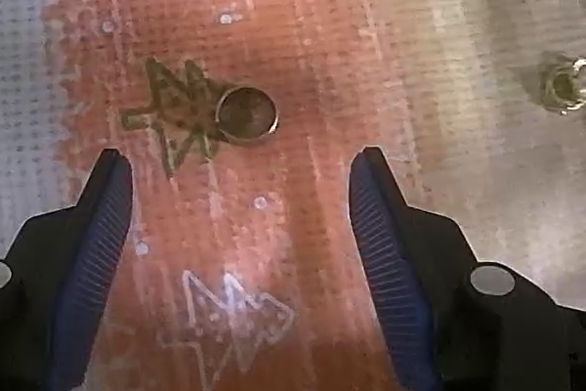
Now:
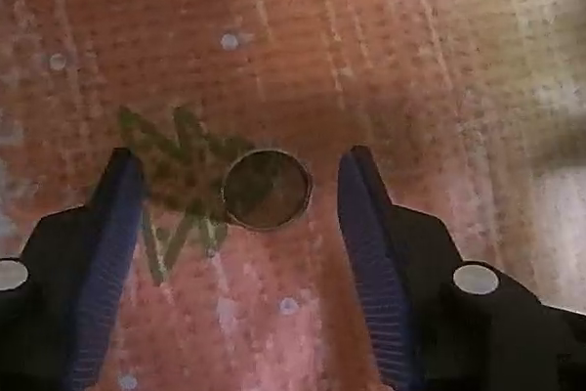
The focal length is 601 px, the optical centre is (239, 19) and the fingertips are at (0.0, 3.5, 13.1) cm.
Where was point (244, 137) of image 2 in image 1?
[233, 83]
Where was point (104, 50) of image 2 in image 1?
[139, 20]
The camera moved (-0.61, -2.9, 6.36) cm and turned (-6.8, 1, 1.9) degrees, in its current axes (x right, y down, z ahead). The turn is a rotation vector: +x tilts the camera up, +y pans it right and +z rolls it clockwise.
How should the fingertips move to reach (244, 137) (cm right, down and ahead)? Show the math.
Same point in image 1: (233, 83)
Lens distortion: small
With the camera's turn undone = (233, 83) rotated by (6.8, -1, -1.9) degrees = (223, 12)
Shift in y = 12 − 137 = -125 px
Pixels from centre = 12 − 19 = -7 px
Depth = (focal length × move down − pixels from centre × move ahead) ÷ shift = (601 × (-2.9) − (-7) × 6.36) ÷ (-125) = (-1742.9 − (-44.52)) ÷ (-125) = -1698.38 ÷ (-125) = 13.6 cm
Right of the camera = (x − centre x) × depth ÷ focal length = (244 − 239) × 13.6 ÷ 601 = 0.1 cm
Down from the camera = (y − centre y) × depth ÷ focal length = (137 − 19) × 13.6 ÷ 601 = 2.7 cm
From the fingertips = (right, down, depth) − fingertips = (0.1, 2.7, 13.6) − (0.0, 3.5, 13.1) = (0.1, -0.8, 0.5) cm
Is that point where the fingertips would close? maybe
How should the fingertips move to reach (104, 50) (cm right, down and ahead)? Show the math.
Same point in image 1: (139, 20)
Lens distortion: small
With the camera's turn undone = (139, 20) rotated by (6.8, -1, -1.9) degrees = (126, -48)
Shift in y = -48 − 50 = -98 px
Pixels from centre = -48 − 19 = -67 px
Depth = (focal length × move down − pixels from centre × move ahead) ÷ shift = (601 × (-2.9) − (-67) × 6.36) ÷ (-98) = (-1742.9 − (-426.12)) ÷ (-98) = -1316.78 ÷ (-98) = 13.4 cm
Right of the camera = (x − centre x) × depth ÷ focal length = (104 − 239) × 13.4 ÷ 601 = -3.0 cm
Down from the camera = (y − centre y) × depth ÷ focal length = (50 − 19) × 13.4 ÷ 601 = 0.7 cm
From the fingertips = (right, down, depth) − fingertips = (-3.0, 0.7, 13.4) − (0.0, 3.5, 13.1) = (-3.0, -2.8, 0.3) cm
Is that point where the fingertips would close? no
